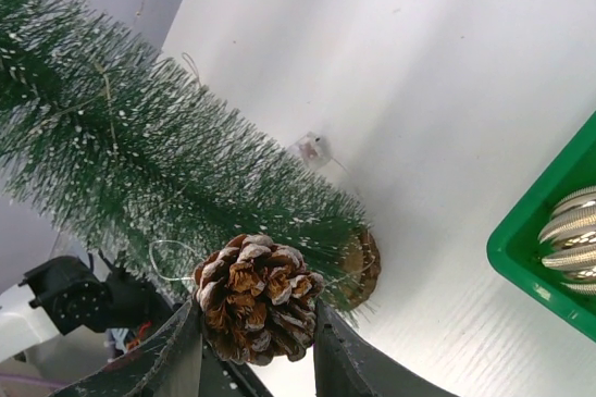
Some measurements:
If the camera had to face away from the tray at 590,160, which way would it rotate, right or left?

left

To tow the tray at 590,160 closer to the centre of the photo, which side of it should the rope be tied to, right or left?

left

